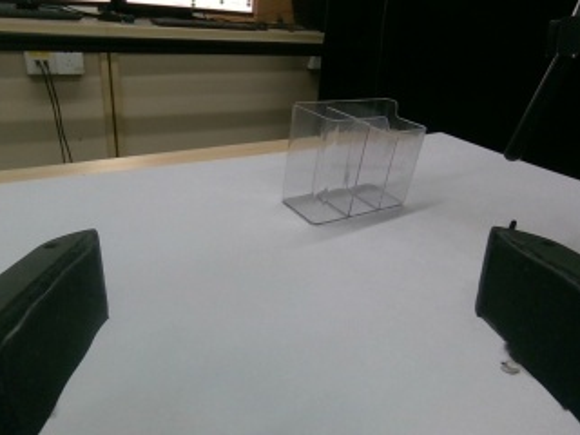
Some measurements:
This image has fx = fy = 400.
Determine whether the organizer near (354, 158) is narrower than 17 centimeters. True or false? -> True
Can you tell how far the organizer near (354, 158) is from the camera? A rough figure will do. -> Approximately 14 inches
